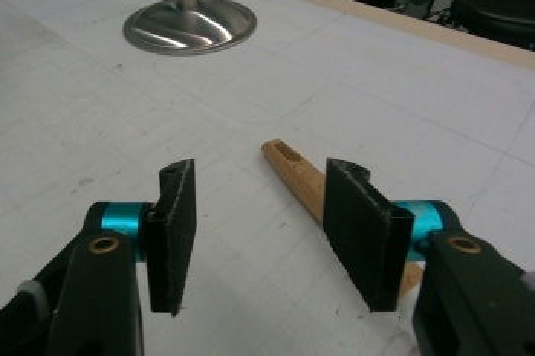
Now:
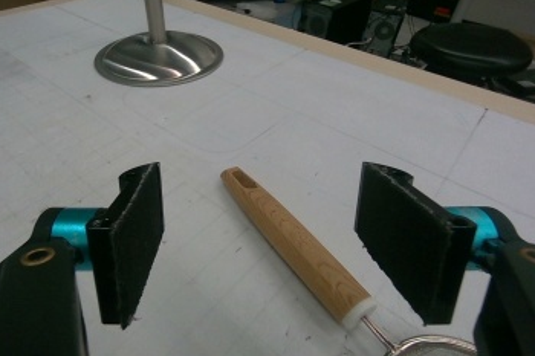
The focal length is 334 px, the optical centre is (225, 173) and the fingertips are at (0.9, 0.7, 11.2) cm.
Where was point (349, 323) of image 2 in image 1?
[404, 303]
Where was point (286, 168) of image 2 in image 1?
[330, 141]
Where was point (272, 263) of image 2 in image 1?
[319, 239]
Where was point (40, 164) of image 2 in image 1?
[76, 135]
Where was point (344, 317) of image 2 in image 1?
[401, 297]
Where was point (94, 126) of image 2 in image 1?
[127, 96]
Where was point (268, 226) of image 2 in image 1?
[314, 201]
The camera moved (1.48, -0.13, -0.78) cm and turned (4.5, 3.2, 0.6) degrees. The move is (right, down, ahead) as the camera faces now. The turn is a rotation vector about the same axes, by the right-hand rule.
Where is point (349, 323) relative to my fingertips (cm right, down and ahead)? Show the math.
Same point in image 1: (404, 303)
Lens distortion: small
Corrected for the turn = (404, 303) rotated by (-4.5, -3.2, -0.6) degrees = (388, 328)
Shift in x = 388 − 349 = 39 px
Pixels from centre = 388 − 225 = 163 px
Depth = (focal length × move right − pixels from centre × move ahead) / shift = (334 × 1.48 − 163 × (-0.78)) / 39 = (494.32 − (-127.14)) / 39 = 621.46 / 39 = 15.9 cm
Right of the camera = (x − centre x) × depth / focal length = (349 − 225) × 15.9 / 334 = 5.9 cm
Down from the camera = (y − centre y) × depth / focal length = (323 − 173) × 15.9 / 334 = 7.1 cm
From the fingertips = (right, down, depth) − fingertips = (5.9, 7.1, 15.9) − (0.9, 0.7, 11.2) = (5.0, 6.4, 4.7) cm
Would the fingertips close on that exact spot? no
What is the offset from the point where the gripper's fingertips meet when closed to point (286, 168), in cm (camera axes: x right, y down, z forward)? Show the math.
Same point in image 1: (330, 141)
Lens distortion: small
Corrected for the turn = (330, 141) rotated by (-4.5, -3.2, -0.6) degrees = (309, 167)
Shift in x = 309 − 286 = 23 px
Pixels from centre = 309 − 225 = 84 px
Depth = (focal length × move right − pixels from centre × move ahead) / shift = (334 × 1.48 − 84 × (-0.78)) / 23 = (494.32 − (-65.52)) / 23 = 559.84 / 23 = 24.3 cm
Right of the camera = (x − centre x) × depth / focal length = (286 − 225) × 24.3 / 334 = 4.4 cm
Down from the camera = (y − centre y) × depth / focal length = (168 − 173) × 24.3 / 334 = -0.4 cm
From the fingertips = (right, down, depth) − fingertips = (4.4, -0.4, 24.3) − (0.9, 0.7, 11.2) = (3.5, -1.1, 13.1) cm
Would the fingertips close on that exact spot? no
